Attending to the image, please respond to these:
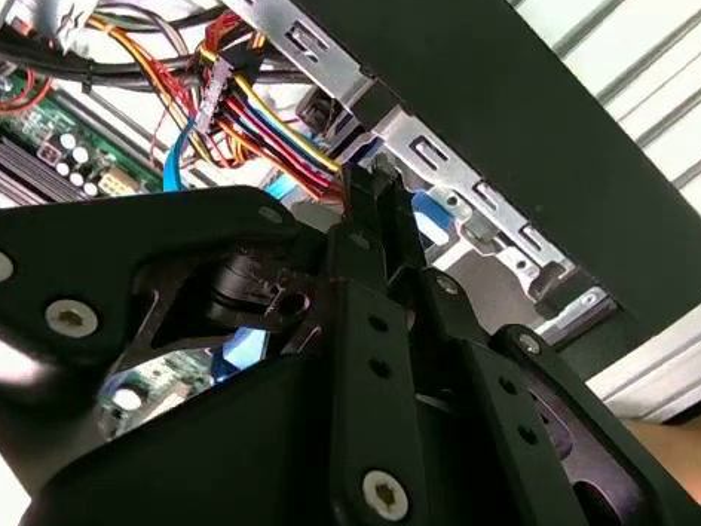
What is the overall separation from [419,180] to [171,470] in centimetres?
14.3

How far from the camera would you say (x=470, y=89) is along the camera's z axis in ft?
0.516

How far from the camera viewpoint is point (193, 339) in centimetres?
10.7

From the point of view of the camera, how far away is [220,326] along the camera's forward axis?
109 mm

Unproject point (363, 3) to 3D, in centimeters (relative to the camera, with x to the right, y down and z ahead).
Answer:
(0.3, -6.5, 14.5)

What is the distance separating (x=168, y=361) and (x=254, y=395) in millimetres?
356

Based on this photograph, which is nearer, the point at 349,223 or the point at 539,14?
the point at 349,223

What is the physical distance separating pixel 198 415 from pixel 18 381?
0.069ft

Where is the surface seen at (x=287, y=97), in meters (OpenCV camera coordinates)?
(-0.035, -0.091, 0.321)

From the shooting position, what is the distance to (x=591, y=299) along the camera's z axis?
20.1 centimetres

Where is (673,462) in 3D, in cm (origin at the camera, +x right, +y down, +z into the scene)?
(24.7, 15.3, 45.9)

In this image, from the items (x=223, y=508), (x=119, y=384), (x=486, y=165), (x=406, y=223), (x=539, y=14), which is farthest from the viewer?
(x=119, y=384)

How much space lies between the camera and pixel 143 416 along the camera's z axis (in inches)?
17.01

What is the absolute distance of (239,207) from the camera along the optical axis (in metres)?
0.110

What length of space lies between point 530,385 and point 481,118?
0.078 m

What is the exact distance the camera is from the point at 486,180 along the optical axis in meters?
0.173

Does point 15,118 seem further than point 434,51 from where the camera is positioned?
Yes

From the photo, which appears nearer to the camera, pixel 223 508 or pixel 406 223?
pixel 223 508

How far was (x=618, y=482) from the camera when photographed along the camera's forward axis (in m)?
0.100

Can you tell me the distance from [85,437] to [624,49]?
340 mm

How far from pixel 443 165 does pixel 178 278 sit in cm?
10.0

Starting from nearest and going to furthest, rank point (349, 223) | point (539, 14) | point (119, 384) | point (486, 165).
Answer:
point (349, 223)
point (486, 165)
point (539, 14)
point (119, 384)

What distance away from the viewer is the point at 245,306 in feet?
0.363
